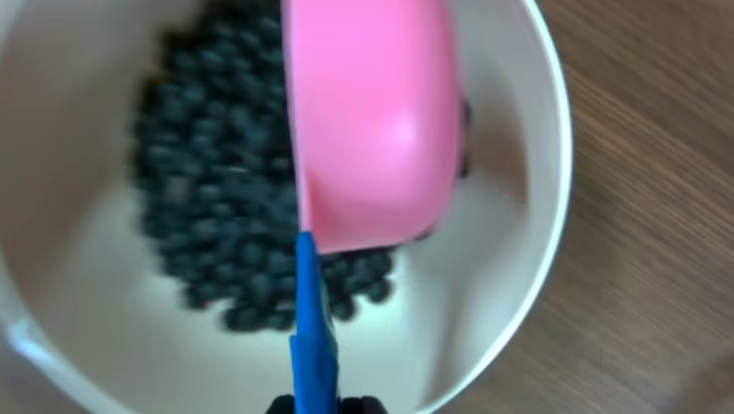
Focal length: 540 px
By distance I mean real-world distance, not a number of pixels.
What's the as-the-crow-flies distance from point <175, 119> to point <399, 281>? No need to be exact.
0.10 m
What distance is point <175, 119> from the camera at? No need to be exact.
0.19 m
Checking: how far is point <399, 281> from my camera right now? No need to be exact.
0.20 m
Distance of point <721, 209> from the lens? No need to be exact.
0.24 m
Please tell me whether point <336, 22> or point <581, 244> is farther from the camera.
point <581, 244>
